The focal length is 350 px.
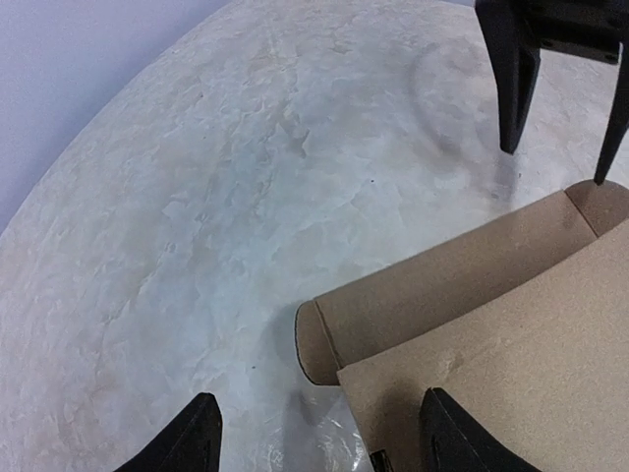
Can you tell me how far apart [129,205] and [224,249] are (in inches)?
3.83

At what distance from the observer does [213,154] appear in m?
0.248

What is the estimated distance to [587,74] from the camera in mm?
255

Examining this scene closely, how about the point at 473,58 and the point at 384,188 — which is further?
the point at 473,58

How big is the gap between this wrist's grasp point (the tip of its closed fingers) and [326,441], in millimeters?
64

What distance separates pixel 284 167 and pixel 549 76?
10.59 inches

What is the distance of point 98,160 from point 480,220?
1.036 ft

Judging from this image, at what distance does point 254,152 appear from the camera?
0.796 feet

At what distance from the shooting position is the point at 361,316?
16.9cm

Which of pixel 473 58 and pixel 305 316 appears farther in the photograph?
pixel 473 58

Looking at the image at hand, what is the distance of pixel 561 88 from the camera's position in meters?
0.244

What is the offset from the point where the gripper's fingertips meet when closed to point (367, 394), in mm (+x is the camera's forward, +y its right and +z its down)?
(10, 15, 1)

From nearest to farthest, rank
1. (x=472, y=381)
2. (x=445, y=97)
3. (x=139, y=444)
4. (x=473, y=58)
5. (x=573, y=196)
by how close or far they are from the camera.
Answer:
(x=472, y=381) → (x=139, y=444) → (x=573, y=196) → (x=445, y=97) → (x=473, y=58)

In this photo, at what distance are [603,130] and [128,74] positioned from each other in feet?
1.679

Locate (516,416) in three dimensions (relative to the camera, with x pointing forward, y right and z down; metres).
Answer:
(0.090, 0.065, 0.059)

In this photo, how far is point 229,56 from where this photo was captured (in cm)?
33.0

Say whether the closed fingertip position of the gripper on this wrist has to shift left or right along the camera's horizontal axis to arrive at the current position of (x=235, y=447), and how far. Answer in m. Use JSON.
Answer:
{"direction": "left", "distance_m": 0.040}

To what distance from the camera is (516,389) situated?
0.094 metres

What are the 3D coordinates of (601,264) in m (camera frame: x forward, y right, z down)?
(0.109, 0.118, 0.011)

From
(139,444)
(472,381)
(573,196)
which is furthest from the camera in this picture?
(573,196)

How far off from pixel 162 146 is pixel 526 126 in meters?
0.292

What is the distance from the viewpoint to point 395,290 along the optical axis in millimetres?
173

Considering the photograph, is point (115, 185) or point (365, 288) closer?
point (365, 288)

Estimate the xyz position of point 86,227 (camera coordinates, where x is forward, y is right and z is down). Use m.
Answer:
(0.232, -0.180, -0.007)

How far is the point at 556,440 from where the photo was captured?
0.265 ft

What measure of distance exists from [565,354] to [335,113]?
22.0 centimetres

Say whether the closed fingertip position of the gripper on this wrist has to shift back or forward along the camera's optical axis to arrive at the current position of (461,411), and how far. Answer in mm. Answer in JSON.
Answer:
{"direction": "back", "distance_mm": 18}
